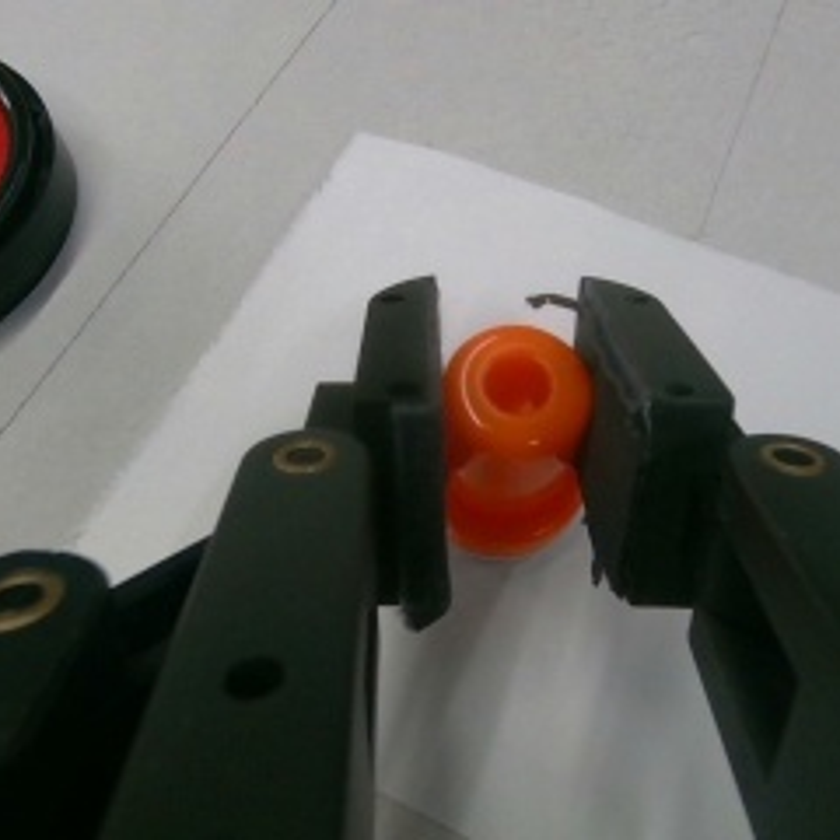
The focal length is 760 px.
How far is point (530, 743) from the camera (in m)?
0.100
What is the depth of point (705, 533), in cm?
8.3
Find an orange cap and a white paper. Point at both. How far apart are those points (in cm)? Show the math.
Orange cap: pixel (519, 393), depth ≈ 10.4 cm
White paper: pixel (544, 722), depth ≈ 10.1 cm
Gap across the image ≈ 4.4 cm
Depth gap = 10.4 - 10.1 = 0.3 cm
Distance = √(gap across the image² + depth gap²) = √(4.4² + 0.3²) = 4.4 cm
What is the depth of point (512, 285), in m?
0.133
